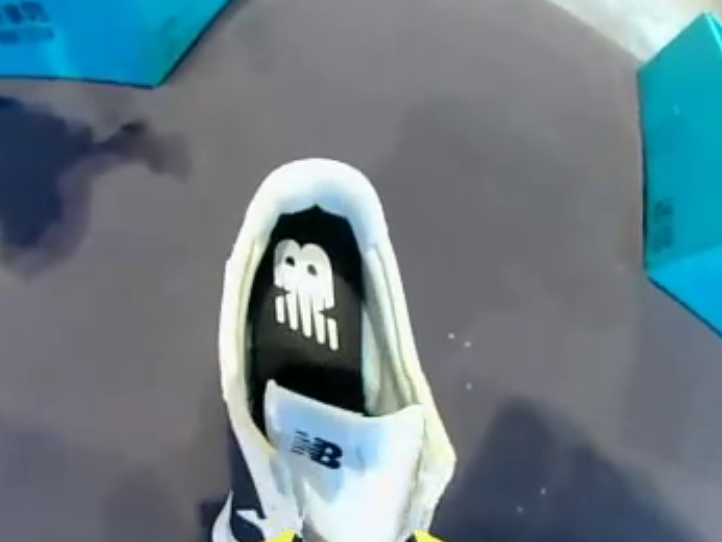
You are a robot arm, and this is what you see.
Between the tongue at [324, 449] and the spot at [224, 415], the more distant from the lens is the spot at [224, 415].
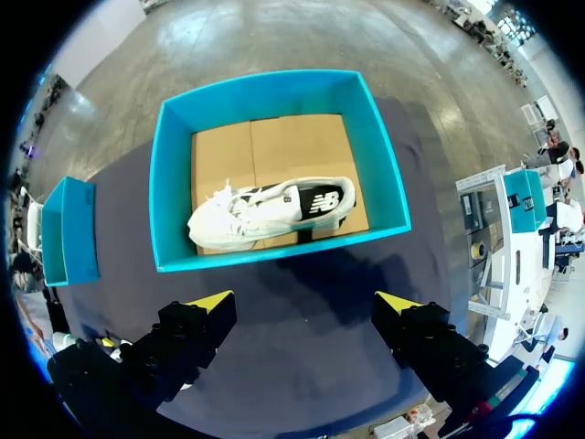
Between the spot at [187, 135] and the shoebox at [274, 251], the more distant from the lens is the spot at [187, 135].
